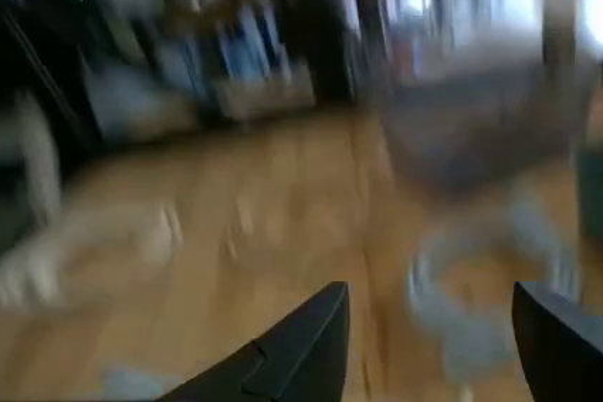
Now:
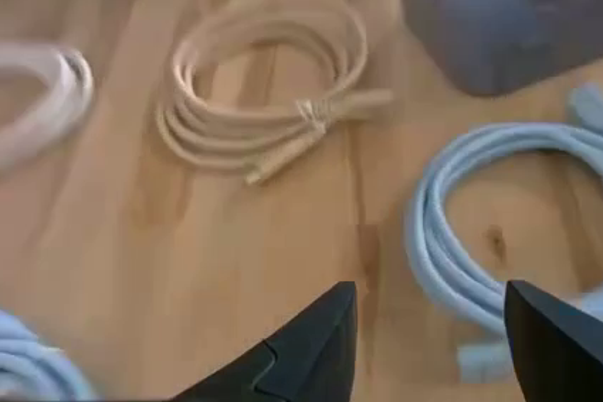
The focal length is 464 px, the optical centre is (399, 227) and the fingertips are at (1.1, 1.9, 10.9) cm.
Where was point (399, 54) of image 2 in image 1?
[390, 196]
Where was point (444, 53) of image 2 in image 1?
[418, 183]
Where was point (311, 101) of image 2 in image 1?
[334, 223]
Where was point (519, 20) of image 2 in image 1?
[466, 157]
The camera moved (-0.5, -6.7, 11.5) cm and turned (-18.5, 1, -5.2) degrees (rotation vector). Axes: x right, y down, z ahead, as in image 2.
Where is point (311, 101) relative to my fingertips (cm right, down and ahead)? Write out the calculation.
In image 1: (334, 223)
Lens distortion: small
With the camera's turn undone = (334, 223) rotated by (18.5, -1, 5.2) degrees = (329, 60)
Parallax in y = 60 - 101 = -41 px
Pixels from centre = 60 - 227 = -167 px
Depth = (focal length · move down - pixels from centre · move ahead) / parallax = (464 · (-6.7) - (-167) · 11.5) / (-41) = (-3108.8 - (-1920.5)) / (-41) = -1188.3 / (-41) = 29.0 cm
Right of the camera = (x - centre x) · depth / focal length = (311 - 399) · 29.0 / 464 = -5.5 cm
Down from the camera = (y - centre y) · depth / focal length = (101 - 227) · 29.0 / 464 = -7.9 cm
From the fingertips = (right, down, depth) - fingertips = (-5.5, -7.9, 29.0) - (1.1, 1.9, 10.9) = (-6.6, -9.8, 18.1) cm
If I closed now, would that point be between the fingertips? no
